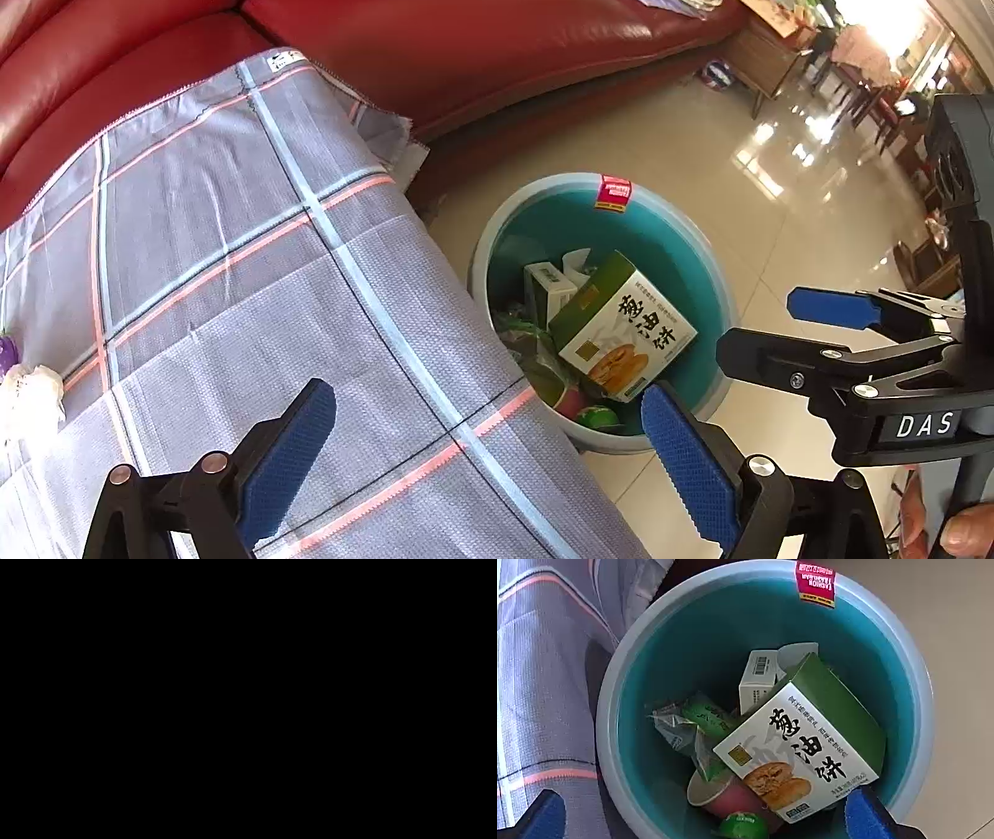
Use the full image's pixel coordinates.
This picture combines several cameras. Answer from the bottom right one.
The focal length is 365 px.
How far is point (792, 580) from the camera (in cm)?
26.7
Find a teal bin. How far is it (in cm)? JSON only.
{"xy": [907, 643], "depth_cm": 22.1}
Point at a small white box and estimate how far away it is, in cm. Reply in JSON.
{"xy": [759, 673], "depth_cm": 33.2}
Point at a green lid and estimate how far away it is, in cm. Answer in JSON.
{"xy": [744, 827], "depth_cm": 28.7}
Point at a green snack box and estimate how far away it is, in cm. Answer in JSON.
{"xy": [807, 750], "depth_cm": 24.9}
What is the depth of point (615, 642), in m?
0.35
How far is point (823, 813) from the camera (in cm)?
28.3
